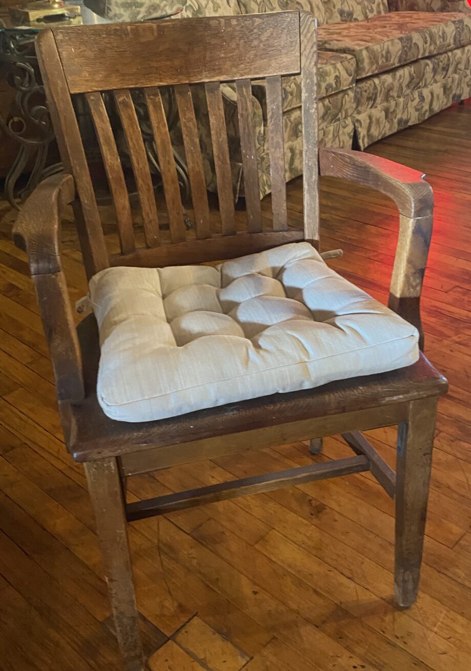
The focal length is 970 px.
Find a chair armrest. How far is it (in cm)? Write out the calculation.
Location: (53, 280)
Opposite edges: (41, 183), (69, 401)
Apparent size = sqrt((69 - 41)^2 + (401 - 183)^2) = 220 px
True size ≈ 28.4 cm
Depth = focal length * true size / apparent size = 970 * 28.4 / 220 = 125.2 cm
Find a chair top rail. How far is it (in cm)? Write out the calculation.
Location: (175, 49)
Opposite edges: (38, 41), (298, 43)
Apparent size = sqrt((298 - 38)^2 + (43 - 41)^2) = 260 px
True size ≈ 40.7 cm
Depth = focal length * true size / apparent size = 970 * 40.7 / 260 = 151.8 cm
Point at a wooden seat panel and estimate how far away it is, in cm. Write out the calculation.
Location: (243, 414)
Opposite edges: (71, 422), (444, 392)
Apparent size = sqrt((444 - 71)^2 + (422 - 392)^2) = 374 px
True size ≈ 49.3 cm
Depth = focal length * true size / apparent size = 970 * 49.3 / 374 = 127.9 cm
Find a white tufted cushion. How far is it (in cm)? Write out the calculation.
Location: (235, 333)
Opposite edges: (101, 344), (414, 328)
Apparent size = sqrt((414 - 101)^2 + (344 - 328)^2) = 313 px
True size ≈ 42.9 cm
Depth = focal length * true size / apparent size = 970 * 42.9 / 313 = 132.9 cm
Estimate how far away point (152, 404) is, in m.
1.235
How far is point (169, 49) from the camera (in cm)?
151.6
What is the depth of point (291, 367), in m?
1.270
